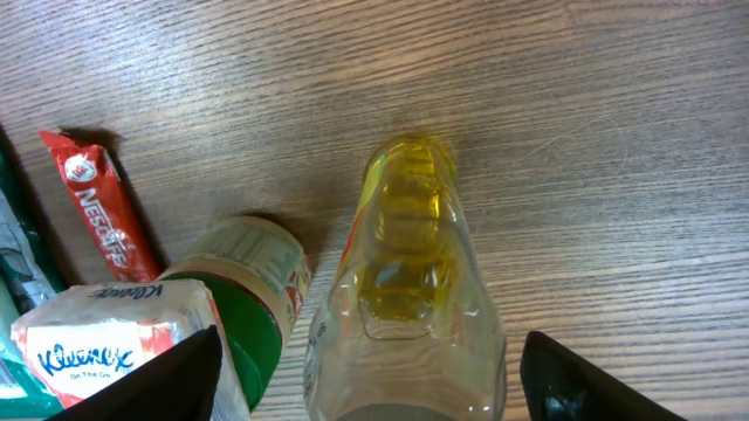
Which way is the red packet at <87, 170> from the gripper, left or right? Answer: The answer is left.
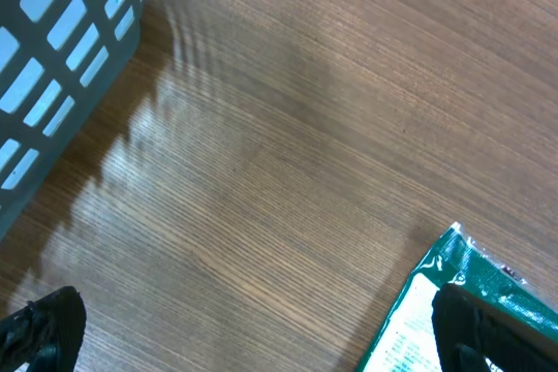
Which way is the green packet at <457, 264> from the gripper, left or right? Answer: The answer is right.
